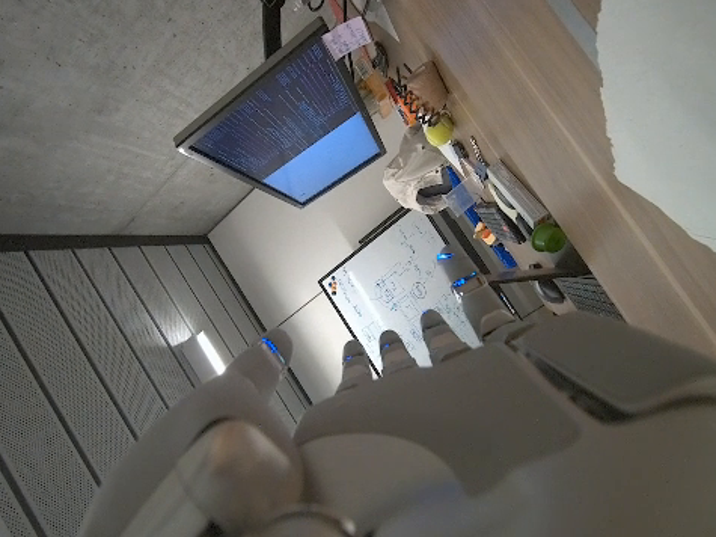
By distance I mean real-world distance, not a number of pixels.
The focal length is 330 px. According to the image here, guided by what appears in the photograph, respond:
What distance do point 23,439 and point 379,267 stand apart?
1.696 m

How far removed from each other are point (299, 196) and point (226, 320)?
138.9cm

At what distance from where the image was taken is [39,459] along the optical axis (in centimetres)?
100.9

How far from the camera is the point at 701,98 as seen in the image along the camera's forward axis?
0.191 meters

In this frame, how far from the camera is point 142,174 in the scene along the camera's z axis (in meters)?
1.590

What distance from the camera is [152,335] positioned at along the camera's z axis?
65.62 inches

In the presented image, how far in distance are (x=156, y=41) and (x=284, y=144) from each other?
27.38 inches

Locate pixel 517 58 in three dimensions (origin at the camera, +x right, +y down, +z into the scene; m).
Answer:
(0.146, -0.177, 0.327)

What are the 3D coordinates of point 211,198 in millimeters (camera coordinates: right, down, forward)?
(-992, -432, 2211)

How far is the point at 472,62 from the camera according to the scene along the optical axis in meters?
0.423

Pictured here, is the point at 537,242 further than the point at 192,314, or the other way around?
the point at 192,314

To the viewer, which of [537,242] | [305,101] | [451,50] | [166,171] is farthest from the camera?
[166,171]

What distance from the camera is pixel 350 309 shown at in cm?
211.7

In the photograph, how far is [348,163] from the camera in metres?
1.163

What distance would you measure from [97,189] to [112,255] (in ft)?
1.330

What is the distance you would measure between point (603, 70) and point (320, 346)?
238.0 cm

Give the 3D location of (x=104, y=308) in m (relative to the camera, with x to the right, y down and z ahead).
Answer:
(-1.219, 0.177, 1.518)

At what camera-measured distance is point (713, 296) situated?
0.281 meters

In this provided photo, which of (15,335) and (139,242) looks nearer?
(15,335)

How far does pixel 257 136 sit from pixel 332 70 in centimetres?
21.6

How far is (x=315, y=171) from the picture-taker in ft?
3.580

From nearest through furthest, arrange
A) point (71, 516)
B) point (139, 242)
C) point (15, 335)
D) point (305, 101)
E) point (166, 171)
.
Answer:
point (305, 101)
point (71, 516)
point (15, 335)
point (166, 171)
point (139, 242)

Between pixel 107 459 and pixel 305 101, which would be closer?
pixel 305 101
